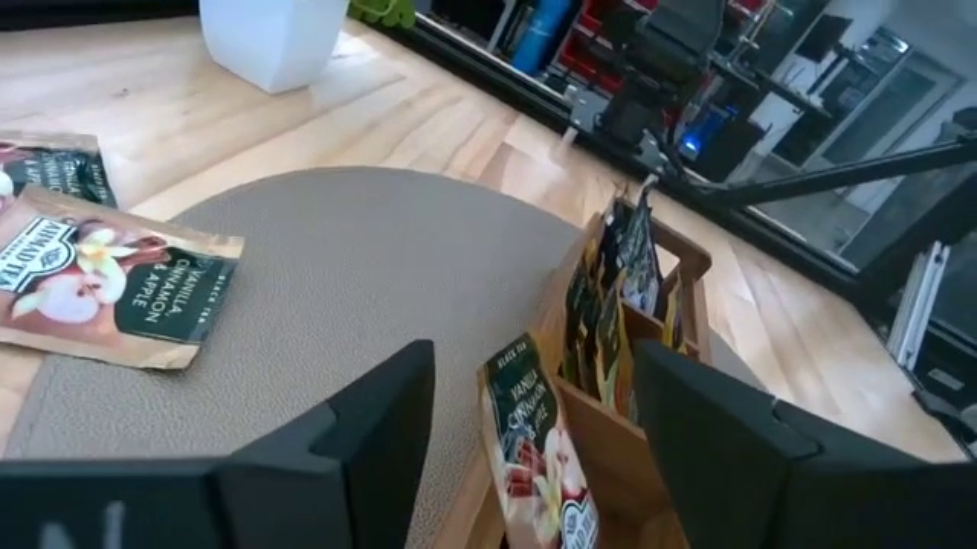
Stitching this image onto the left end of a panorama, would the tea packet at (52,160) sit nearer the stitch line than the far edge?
no
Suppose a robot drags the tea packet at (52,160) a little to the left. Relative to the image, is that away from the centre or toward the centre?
away from the centre
